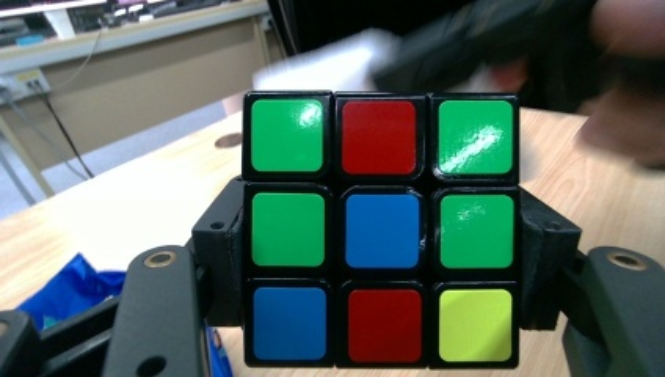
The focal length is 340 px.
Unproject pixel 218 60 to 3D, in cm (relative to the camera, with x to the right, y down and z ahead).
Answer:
(-55.7, -62.9, 167.0)

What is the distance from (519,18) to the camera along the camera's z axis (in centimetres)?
11.9

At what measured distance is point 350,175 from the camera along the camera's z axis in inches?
2.95

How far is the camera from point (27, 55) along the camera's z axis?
115.9 centimetres

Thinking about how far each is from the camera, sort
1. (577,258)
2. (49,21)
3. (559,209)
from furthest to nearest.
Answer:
(49,21)
(559,209)
(577,258)

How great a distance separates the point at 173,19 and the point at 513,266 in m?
1.72

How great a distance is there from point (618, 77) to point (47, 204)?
51.9 cm

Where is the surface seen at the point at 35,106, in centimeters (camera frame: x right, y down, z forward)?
(-106.1, -29.5, 120.8)

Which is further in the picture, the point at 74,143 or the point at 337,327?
the point at 74,143

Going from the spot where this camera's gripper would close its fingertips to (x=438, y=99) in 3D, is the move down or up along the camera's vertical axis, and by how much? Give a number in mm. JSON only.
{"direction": "up", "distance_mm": 21}

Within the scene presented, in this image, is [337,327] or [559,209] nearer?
[337,327]

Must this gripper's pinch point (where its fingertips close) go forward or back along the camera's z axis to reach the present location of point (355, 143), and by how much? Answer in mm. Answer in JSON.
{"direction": "back", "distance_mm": 37}

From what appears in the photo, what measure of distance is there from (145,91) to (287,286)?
5.430 ft

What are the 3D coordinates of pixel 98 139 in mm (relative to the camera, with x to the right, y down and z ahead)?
(-955, -202, 1378)

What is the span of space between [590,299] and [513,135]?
35mm

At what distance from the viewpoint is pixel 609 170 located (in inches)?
12.33

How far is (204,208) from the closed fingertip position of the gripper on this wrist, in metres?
0.27

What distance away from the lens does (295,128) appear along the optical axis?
75 mm

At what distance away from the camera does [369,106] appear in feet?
0.24

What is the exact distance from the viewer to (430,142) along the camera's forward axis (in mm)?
74

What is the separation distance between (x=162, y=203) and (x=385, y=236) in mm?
348

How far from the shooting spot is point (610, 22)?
0.376 feet

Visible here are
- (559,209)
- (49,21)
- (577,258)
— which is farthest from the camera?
(49,21)

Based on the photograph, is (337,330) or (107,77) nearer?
(337,330)

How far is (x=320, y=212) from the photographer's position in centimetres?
7.4

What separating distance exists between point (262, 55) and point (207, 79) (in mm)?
347

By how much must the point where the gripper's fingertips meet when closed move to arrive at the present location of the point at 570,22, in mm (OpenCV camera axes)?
(76, -62, 10)
